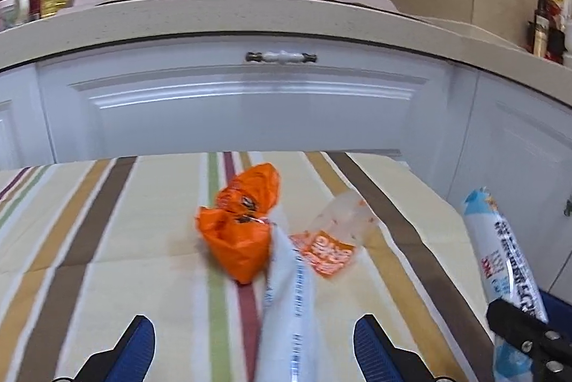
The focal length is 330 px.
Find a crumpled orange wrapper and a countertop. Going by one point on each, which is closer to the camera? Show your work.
Crumpled orange wrapper: at (241, 228), depth ≈ 22.4 cm
Countertop: at (233, 19), depth ≈ 41.4 cm
Comparison: 22.4 < 41.4
Closer: crumpled orange wrapper
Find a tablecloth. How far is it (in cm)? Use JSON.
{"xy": [14, 266], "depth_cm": 23.4}
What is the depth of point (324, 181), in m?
0.367
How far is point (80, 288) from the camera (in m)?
0.220
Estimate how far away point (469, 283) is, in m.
0.229
